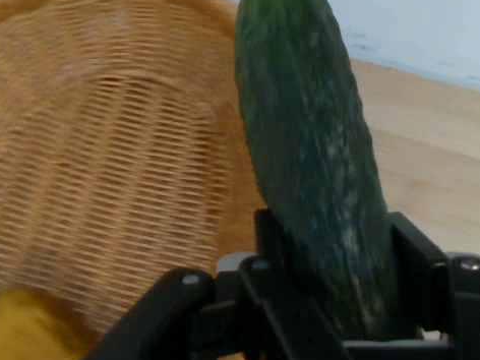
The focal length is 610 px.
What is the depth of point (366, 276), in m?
0.15
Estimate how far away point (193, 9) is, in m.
0.39
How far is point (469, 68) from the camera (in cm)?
42.7
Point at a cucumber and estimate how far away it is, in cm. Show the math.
Location: (307, 133)
Edge pixels: (253, 168), (372, 139)
Size in pixels = √((372 − 253)² + (168 − 139)²) = 122 px
Real size ≈ 3.2 cm
Distance from the camera = focal length × real size / size in pixels = 610 × 3.2 / 122 = 16.0 cm
